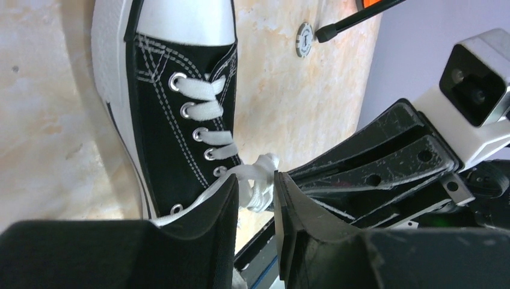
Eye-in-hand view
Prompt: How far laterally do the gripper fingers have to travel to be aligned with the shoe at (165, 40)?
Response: left 43 millimetres

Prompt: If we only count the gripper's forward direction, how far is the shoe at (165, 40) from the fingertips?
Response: 30 millimetres

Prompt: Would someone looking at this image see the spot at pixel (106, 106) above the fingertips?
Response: yes

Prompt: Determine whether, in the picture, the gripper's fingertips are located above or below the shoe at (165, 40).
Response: below

